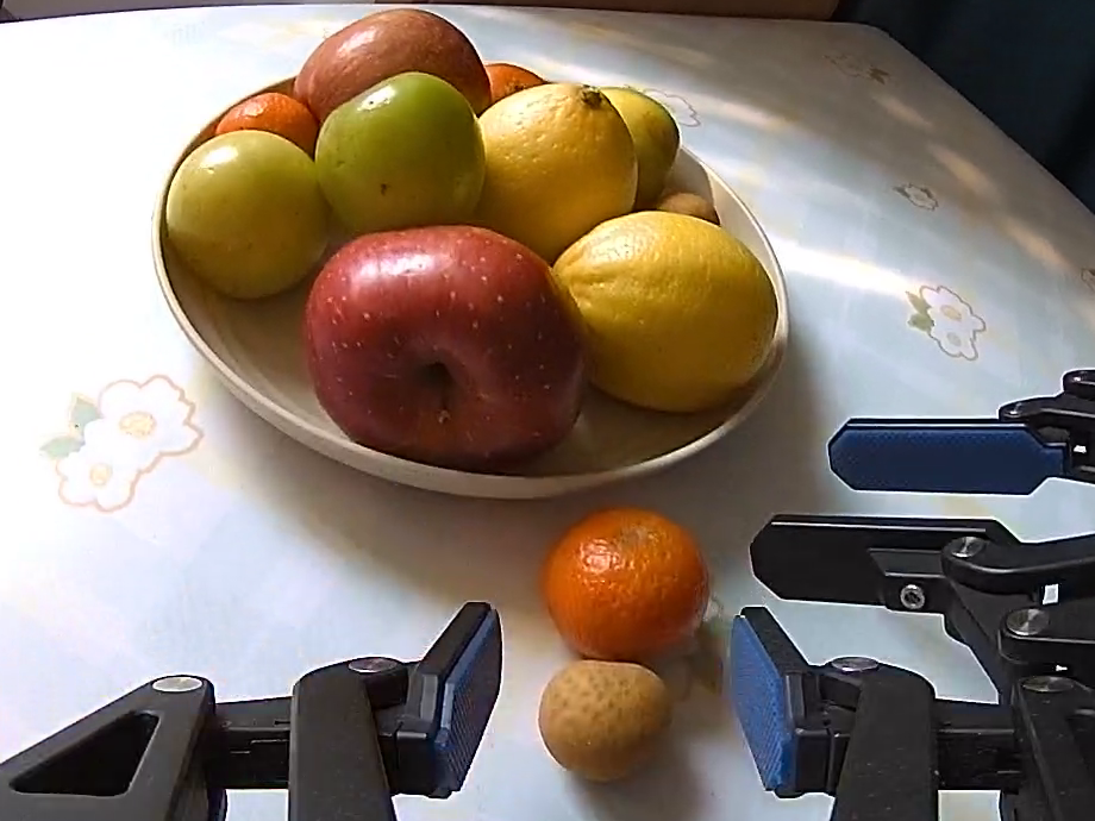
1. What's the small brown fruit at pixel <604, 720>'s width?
That'd be about 2.6 centimetres.
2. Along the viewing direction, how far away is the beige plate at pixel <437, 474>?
Roughly 19.7 centimetres from the viewpoint.
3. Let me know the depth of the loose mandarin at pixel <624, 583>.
Close to 19.1 centimetres.
